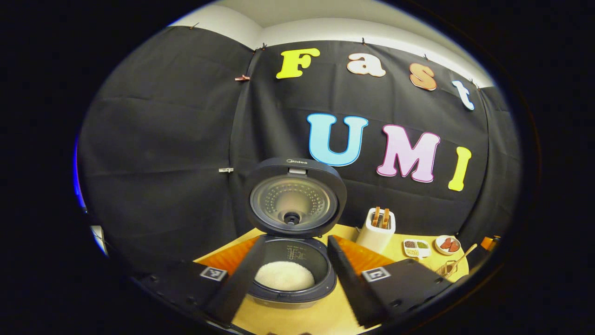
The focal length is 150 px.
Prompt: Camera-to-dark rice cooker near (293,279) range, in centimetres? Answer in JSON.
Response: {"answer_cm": 30.1}

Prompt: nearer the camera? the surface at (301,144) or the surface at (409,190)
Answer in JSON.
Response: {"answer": "surface at (409,190)"}

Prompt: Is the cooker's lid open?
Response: Yes, it's open.

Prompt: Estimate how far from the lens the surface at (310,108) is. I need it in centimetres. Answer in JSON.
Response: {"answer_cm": 78.5}

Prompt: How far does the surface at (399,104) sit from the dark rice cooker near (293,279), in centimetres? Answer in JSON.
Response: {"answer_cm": 94.5}

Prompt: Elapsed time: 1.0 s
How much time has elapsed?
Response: The elapsed time is 1.0 s.

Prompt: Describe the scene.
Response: A fisheye view shows an open dark cooker with white contents on a light wooden-looking table, between two gripper fingers. To the right are a white container holding brown-handled items and some small dishes with food-like contents. Behind them, colorful letters are attached to a black curtain.

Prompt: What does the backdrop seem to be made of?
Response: It seems to be made of dark fabric.

